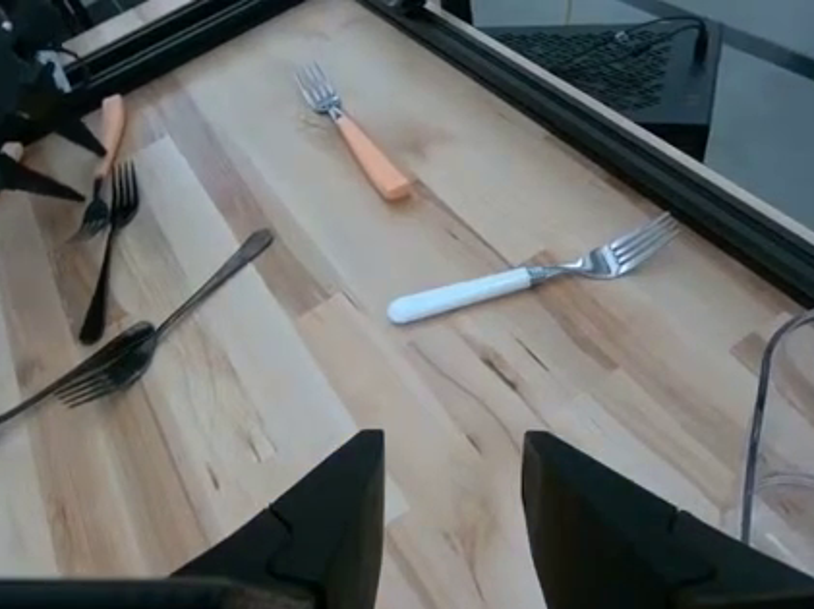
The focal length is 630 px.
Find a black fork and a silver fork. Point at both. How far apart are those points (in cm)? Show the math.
Black fork: pixel (126, 200), depth ≈ 51.1 cm
Silver fork: pixel (621, 254), depth ≈ 36.8 cm
Gap in the image plane ≈ 35.9 cm
Depth gap = 51.1 − 36.8 = 14.3 cm
Straight-line distance = √(gap in the image plane² + depth gap²) = √(35.9² + 14.3²) = 38.6 cm
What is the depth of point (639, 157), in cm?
39.8
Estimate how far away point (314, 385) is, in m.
0.366
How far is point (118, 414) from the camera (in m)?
0.386
